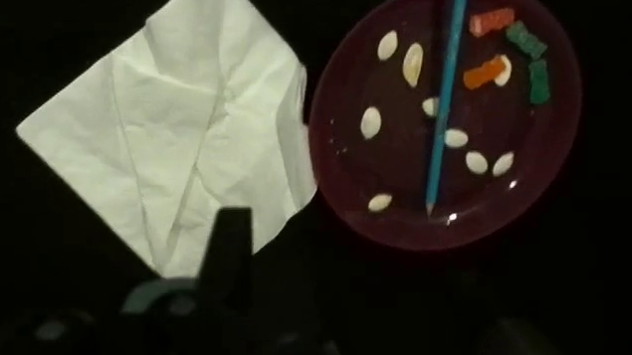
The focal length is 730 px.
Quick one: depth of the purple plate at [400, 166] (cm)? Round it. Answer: About 50 centimetres.
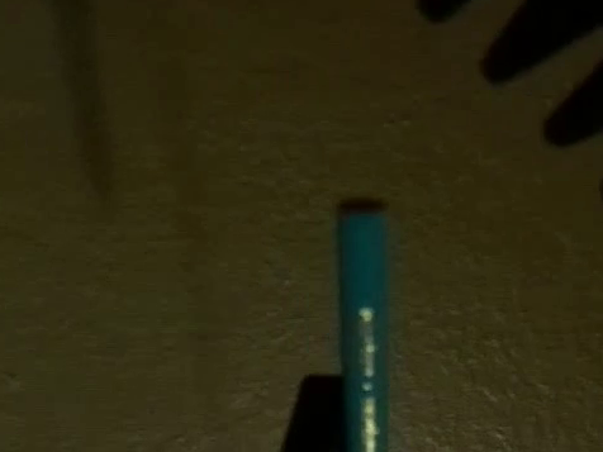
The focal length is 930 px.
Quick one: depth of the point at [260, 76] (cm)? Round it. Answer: About 28 centimetres.
